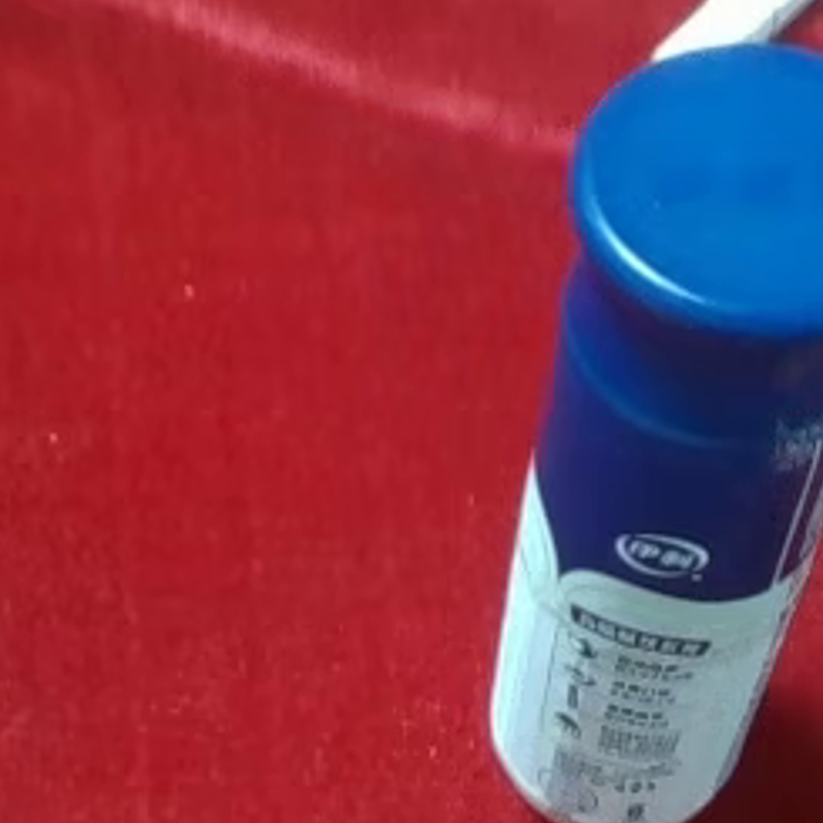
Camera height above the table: 38.5 centimeters.
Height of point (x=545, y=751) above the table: 3.4 centimeters.
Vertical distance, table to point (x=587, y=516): 11.8 centimeters.
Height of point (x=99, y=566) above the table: 0.0 centimeters.
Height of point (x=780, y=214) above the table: 17.7 centimeters.
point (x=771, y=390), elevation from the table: 16.0 centimeters.
